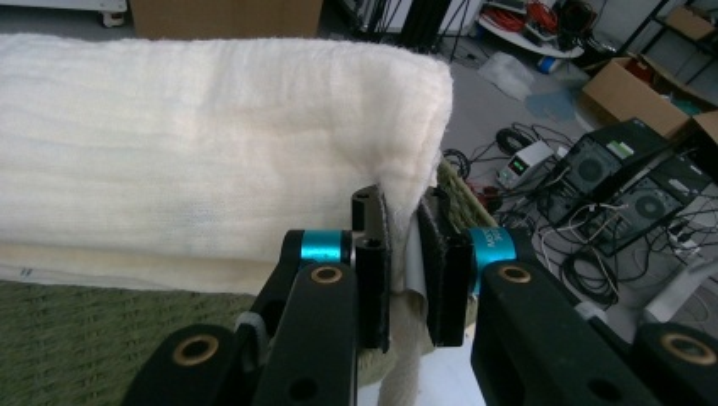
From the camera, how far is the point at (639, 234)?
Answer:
130.6 centimetres
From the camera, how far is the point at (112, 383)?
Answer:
23.5 centimetres
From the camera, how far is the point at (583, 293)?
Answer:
127.6 centimetres
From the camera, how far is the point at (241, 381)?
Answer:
5.4 centimetres
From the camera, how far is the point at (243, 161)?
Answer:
13.9 centimetres
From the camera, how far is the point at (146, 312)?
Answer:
26.5 centimetres
